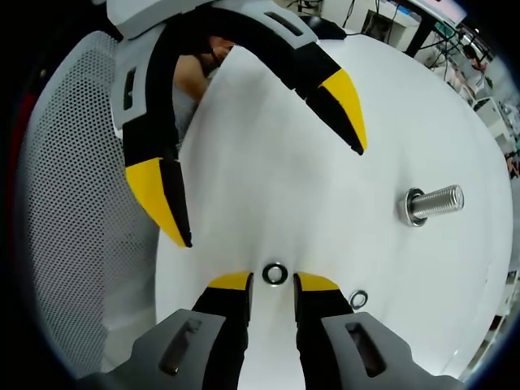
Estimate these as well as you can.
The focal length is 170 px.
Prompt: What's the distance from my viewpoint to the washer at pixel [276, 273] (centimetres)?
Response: Its depth is about 11.8 cm.

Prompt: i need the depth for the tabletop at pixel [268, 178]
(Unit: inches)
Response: Close to 5.2 in.

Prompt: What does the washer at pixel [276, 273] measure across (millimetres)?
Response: The washer at pixel [276, 273]: about 18 mm.

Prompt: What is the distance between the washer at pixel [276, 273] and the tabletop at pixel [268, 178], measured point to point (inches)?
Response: I get 2.8 in.

